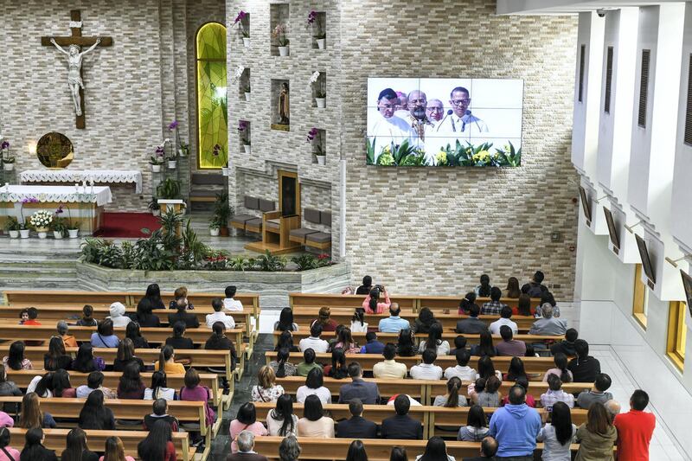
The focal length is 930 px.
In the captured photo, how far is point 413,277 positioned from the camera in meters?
17.3

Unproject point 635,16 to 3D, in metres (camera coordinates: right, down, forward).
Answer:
(3.69, -2.72, 11.88)

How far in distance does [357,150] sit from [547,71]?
3.64m

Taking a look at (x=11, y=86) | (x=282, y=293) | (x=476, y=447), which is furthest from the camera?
(x=11, y=86)

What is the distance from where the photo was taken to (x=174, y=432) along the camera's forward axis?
342 inches

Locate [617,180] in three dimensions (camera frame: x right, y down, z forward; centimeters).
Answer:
(351, -65, 1205)

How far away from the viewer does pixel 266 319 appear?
15.6m

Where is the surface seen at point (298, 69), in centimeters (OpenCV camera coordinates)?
(-91, -310, 1798)

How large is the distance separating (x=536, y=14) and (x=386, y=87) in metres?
2.84

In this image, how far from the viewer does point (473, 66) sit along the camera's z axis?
54.1 ft

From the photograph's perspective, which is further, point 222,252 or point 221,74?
point 221,74

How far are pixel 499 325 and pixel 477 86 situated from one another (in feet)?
18.8

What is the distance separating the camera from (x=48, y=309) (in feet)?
44.5

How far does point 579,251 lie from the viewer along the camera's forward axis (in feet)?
50.5

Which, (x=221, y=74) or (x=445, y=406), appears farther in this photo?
(x=221, y=74)

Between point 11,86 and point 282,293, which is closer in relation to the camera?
point 282,293

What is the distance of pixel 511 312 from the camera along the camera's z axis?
12406mm

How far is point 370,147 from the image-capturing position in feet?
54.6

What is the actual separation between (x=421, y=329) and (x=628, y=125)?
3.72 meters

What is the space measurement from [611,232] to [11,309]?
336 inches

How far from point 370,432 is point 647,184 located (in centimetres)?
420

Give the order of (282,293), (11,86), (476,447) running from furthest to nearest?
(11,86)
(282,293)
(476,447)

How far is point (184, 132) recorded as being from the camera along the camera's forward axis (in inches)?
866
